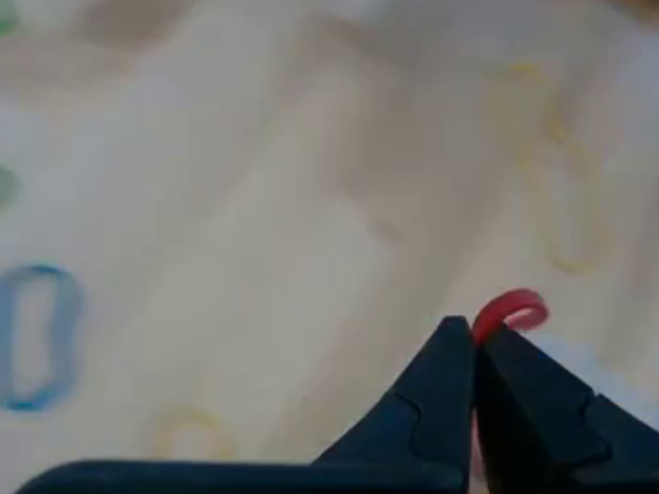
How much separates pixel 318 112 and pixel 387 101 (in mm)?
47

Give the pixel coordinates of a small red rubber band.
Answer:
(508, 312)

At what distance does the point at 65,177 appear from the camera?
13.24 inches

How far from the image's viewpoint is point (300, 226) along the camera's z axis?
34.3 centimetres

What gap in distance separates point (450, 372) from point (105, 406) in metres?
0.26

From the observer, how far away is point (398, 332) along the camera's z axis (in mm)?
328

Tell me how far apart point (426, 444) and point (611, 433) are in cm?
2.0

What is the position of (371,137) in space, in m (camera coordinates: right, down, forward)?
(0.027, -0.069, 0.370)

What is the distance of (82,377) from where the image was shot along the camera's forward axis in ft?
0.99

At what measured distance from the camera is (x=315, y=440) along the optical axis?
30.4cm

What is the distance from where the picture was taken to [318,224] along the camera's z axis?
345 mm

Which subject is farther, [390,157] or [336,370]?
[390,157]

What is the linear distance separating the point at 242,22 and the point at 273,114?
0.07 metres

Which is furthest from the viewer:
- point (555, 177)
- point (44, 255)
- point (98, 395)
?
point (555, 177)

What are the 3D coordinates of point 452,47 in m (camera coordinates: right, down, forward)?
(0.087, -0.141, 0.403)

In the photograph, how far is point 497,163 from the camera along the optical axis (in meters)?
0.38

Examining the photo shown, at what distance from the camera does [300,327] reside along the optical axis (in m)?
0.32

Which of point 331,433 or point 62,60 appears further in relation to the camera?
point 62,60
